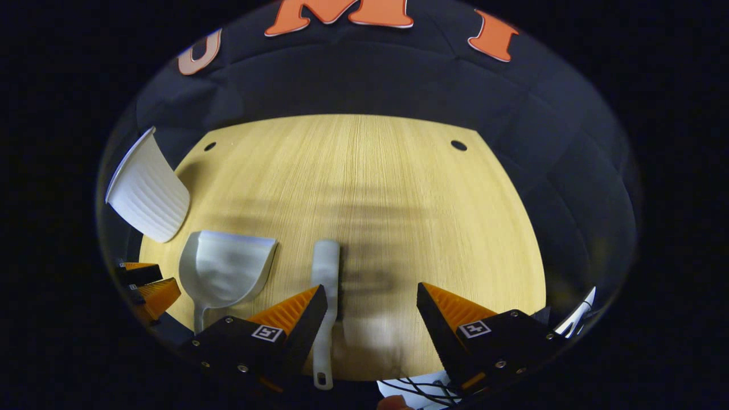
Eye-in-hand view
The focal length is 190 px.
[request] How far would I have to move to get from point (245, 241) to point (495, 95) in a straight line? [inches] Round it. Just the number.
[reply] 28
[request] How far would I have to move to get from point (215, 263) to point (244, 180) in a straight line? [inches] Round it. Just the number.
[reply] 8
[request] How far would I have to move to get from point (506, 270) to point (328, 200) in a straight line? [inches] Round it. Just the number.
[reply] 14
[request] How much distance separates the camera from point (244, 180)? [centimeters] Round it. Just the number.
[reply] 33
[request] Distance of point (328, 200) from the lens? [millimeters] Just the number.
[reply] 313
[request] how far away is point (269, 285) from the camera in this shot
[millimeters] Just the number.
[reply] 220
